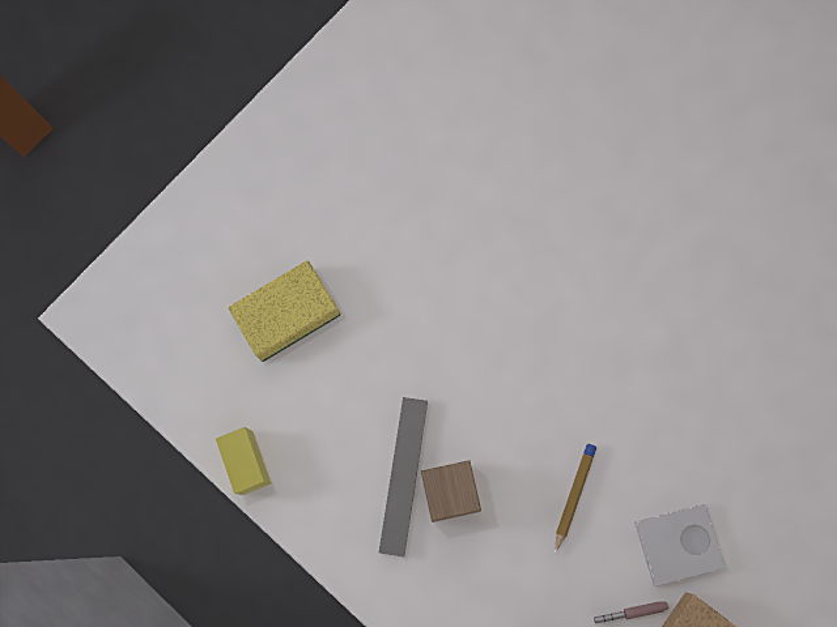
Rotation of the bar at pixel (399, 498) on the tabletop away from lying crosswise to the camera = 81°
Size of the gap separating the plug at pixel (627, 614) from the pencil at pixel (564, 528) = 3 inches
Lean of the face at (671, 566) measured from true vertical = 90°
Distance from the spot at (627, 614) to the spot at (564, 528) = 4 inches
